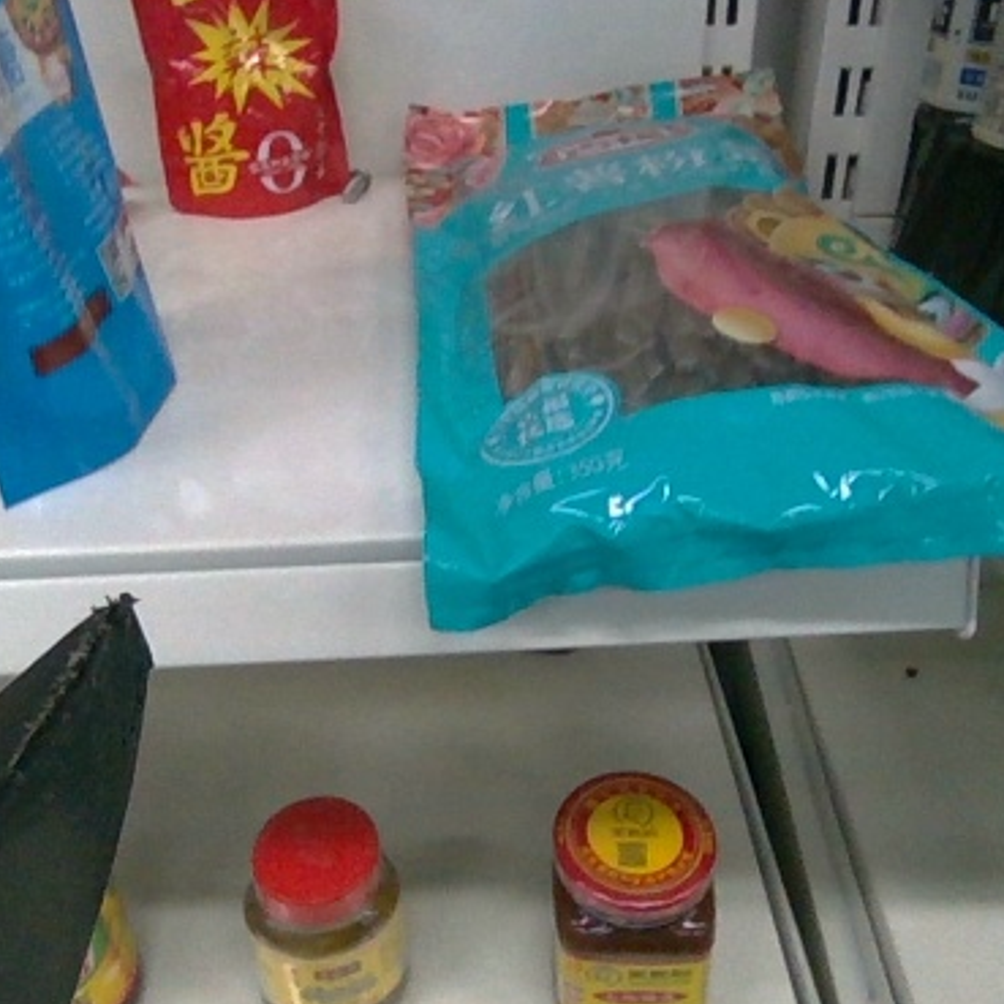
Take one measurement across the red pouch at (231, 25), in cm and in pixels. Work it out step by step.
Actual size ≈ 9.3 cm
Edge pixels: (146, 43), (335, 4)
Apparent size = sqrt((335 - 146)^2 + (43 - 4)^2) = 193 px
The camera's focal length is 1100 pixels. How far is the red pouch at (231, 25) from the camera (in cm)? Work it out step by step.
Depth = focal length * actual size / apparent size = 1100 * 9.3 / 193 = 53.0 cm
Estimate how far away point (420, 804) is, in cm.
62.0
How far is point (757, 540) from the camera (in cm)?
28.6
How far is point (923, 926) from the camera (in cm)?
55.0
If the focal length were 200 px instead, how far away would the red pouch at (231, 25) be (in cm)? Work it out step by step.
Depth = focal length * actual size / apparent size = 200 * 9.3 / 193 = 9.6 cm
